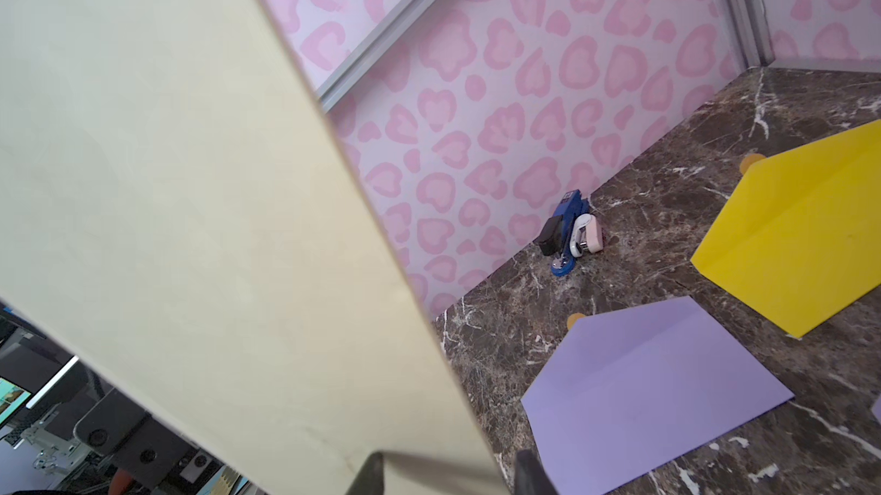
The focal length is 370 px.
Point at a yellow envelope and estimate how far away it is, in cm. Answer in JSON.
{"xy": [836, 212], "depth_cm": 35.5}
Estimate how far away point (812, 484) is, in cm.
25.7
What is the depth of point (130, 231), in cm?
5.9
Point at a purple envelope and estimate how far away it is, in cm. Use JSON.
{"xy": [647, 382], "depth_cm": 37.5}
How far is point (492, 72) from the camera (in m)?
0.579
